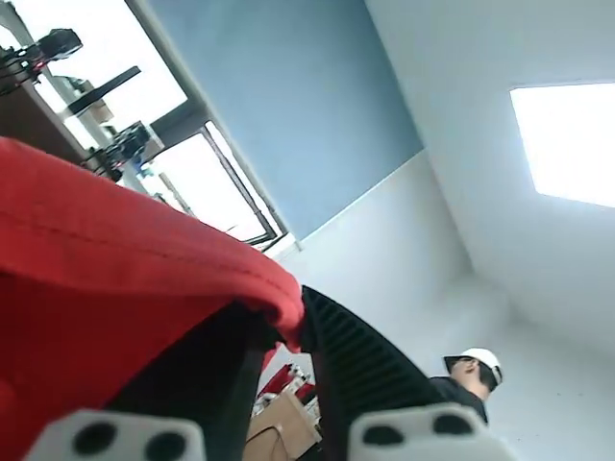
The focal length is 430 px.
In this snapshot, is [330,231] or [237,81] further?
[330,231]

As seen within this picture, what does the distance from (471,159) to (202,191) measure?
1467 mm

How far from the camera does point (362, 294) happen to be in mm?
2924

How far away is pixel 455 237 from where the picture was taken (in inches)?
114.66

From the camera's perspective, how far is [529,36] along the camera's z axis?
58.01 inches

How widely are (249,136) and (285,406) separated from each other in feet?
4.551

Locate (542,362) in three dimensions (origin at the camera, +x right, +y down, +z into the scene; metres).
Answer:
(1.315, 0.765, 2.528)

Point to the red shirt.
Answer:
(106, 288)

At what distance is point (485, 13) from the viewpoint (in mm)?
1580

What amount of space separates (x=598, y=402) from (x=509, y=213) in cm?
107.6

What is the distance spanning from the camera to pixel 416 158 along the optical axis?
8.687ft

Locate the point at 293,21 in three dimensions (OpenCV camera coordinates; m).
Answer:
(-0.113, -1.057, 2.193)

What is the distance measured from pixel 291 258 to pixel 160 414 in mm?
2638

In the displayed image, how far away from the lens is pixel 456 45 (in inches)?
71.33

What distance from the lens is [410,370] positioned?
0.095 meters

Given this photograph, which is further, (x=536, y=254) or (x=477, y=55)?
(x=536, y=254)

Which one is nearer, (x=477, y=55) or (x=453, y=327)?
(x=477, y=55)

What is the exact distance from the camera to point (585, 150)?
142.0 centimetres
